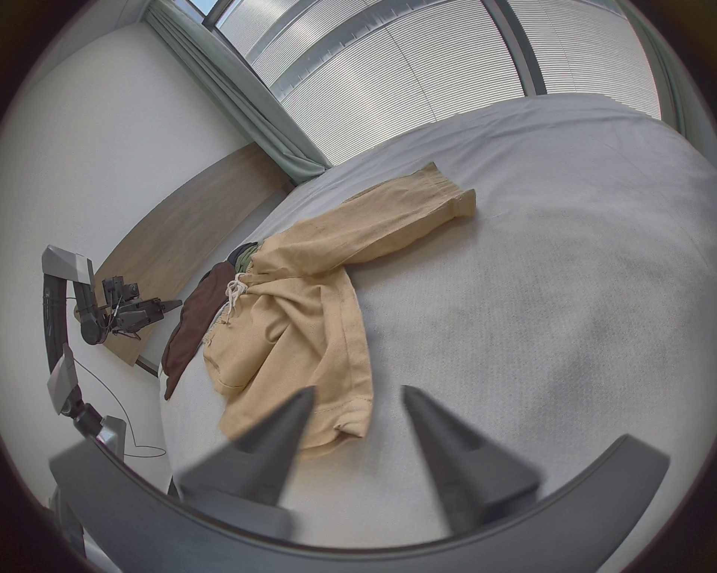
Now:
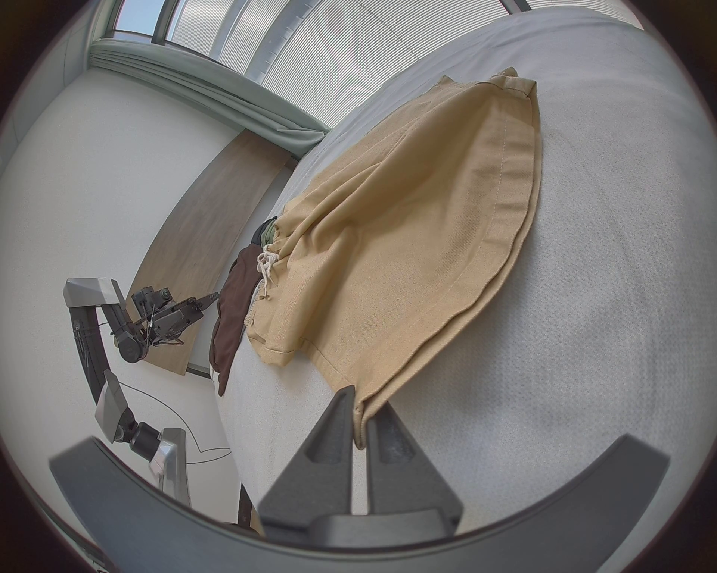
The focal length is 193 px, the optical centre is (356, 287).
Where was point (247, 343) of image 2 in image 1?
[201, 359]
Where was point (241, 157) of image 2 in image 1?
[243, 168]
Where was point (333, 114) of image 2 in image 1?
[340, 152]
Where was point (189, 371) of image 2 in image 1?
[138, 364]
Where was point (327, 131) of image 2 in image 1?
[328, 168]
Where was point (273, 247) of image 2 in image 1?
[244, 278]
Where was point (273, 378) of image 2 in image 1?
[218, 401]
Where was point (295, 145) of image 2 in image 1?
[295, 172]
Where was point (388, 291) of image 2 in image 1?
[314, 366]
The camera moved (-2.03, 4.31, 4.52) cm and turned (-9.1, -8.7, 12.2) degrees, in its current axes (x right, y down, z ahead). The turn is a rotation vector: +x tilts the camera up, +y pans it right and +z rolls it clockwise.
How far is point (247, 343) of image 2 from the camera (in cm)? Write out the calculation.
In image 1: (201, 359)
Lens distortion: too large to triangulate
Estimated depth ≈ 35.5 cm
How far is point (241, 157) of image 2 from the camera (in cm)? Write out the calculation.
In image 1: (243, 168)
Lens distortion: too large to triangulate
Estimated depth ≈ 95.8 cm
